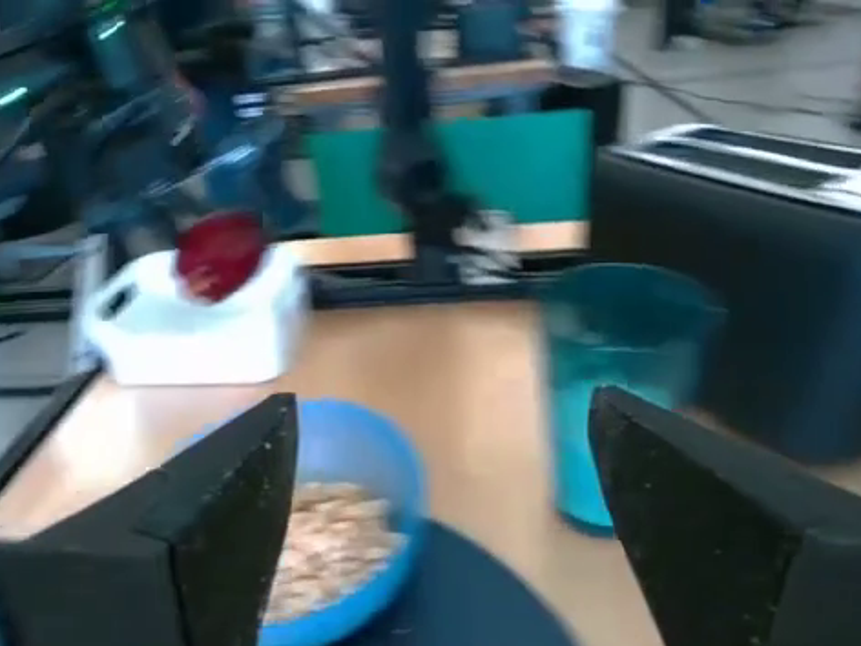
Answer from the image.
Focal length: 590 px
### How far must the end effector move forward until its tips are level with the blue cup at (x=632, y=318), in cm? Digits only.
23.6

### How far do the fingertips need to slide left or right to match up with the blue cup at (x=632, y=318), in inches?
5.6 to the right

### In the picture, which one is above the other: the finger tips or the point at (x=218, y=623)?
the finger tips

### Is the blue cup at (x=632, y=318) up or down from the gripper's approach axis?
down

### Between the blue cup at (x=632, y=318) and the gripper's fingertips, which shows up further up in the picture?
the blue cup at (x=632, y=318)

